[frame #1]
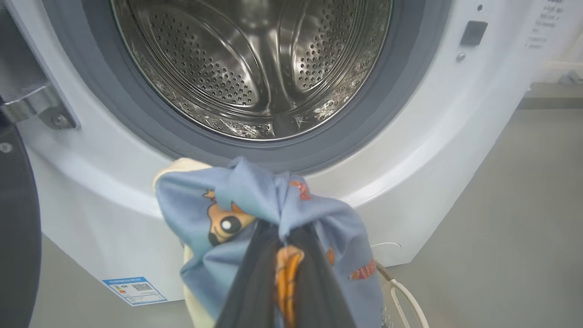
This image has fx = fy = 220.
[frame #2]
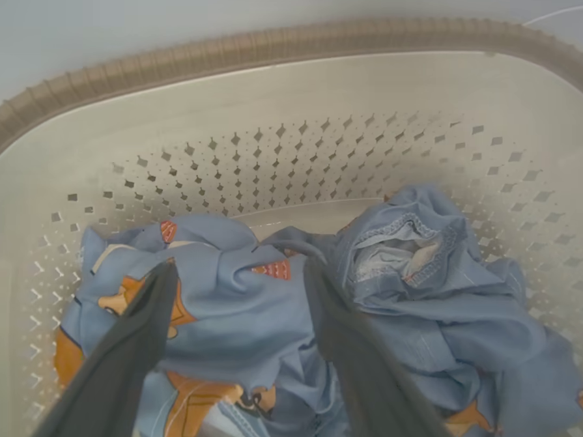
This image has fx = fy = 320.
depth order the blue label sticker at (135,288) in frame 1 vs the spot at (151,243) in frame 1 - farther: the blue label sticker at (135,288) in frame 1
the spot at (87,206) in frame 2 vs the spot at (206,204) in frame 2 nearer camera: the spot at (87,206) in frame 2
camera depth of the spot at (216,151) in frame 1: 258mm
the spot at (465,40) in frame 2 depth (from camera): 147mm
